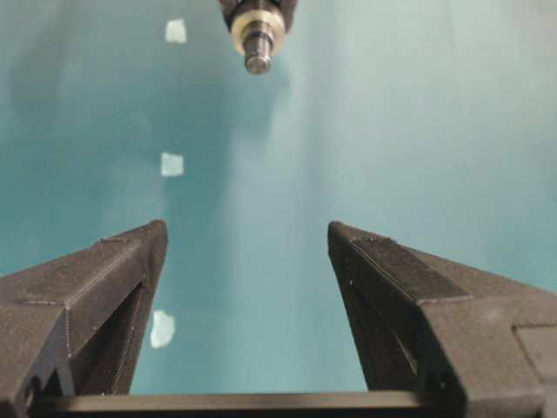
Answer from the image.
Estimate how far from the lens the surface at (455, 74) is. Its depth is about 34.5cm.
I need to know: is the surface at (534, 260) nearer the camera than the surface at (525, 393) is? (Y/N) N
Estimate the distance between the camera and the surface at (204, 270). Roughly 27.6cm from the viewpoint.
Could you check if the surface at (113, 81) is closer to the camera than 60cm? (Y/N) Y
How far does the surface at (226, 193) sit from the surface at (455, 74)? It's about 16.7cm.
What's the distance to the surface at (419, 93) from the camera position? 33.5cm, roughly.
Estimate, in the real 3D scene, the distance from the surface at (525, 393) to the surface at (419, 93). That's roughly 29.0cm.
